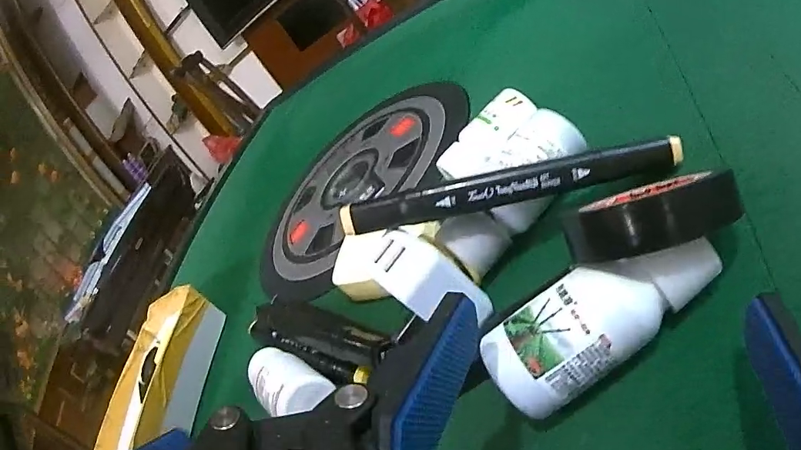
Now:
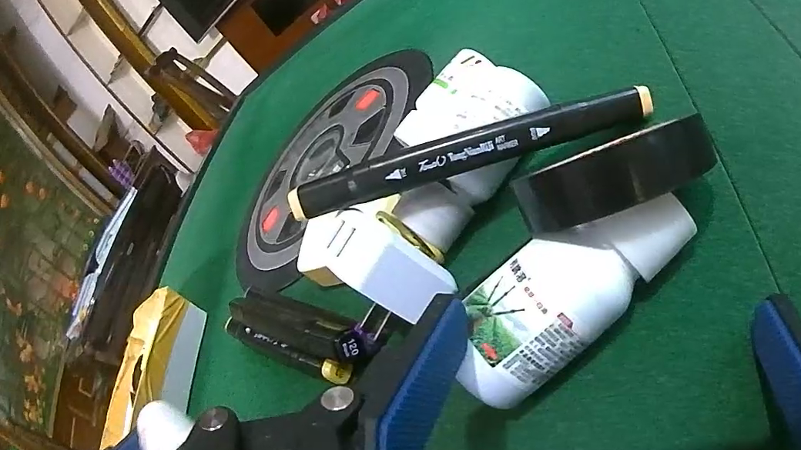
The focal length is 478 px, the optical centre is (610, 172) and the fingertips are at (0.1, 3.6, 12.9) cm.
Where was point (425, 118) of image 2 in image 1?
[468, 151]
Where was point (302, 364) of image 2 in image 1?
[332, 370]
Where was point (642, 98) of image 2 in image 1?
[674, 147]
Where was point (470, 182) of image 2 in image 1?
[510, 214]
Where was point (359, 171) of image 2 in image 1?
[410, 196]
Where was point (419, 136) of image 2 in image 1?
[464, 168]
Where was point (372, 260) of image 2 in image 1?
[420, 277]
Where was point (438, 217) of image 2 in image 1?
[478, 243]
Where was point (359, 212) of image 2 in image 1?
[405, 233]
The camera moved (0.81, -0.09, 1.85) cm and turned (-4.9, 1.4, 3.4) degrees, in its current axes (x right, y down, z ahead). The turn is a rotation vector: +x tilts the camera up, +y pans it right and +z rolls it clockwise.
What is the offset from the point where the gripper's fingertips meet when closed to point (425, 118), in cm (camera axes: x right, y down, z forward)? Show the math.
Same point in image 1: (468, 151)
Lens distortion: too large to triangulate
Depth ~ 21.2 cm
Right of the camera ~ -8.7 cm
Down from the camera ~ -2.6 cm
Offset = (right, down, depth) - fingertips = (-8.7, -2.6, 21.2) - (0.1, 3.6, 12.9) = (-8.8, -6.2, 8.3) cm
Would the fingertips close on that exact spot? no
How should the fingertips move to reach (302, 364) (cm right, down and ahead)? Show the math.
Same point in image 1: (332, 370)
Lens distortion: too large to triangulate
Depth ~ 16.9 cm
Right of the camera ~ -13.9 cm
Down from the camera ~ 8.6 cm
Offset = (right, down, depth) - fingertips = (-13.9, 8.6, 16.9) - (0.1, 3.6, 12.9) = (-14.0, 5.0, 4.0) cm
Would the fingertips close on that exact spot? no
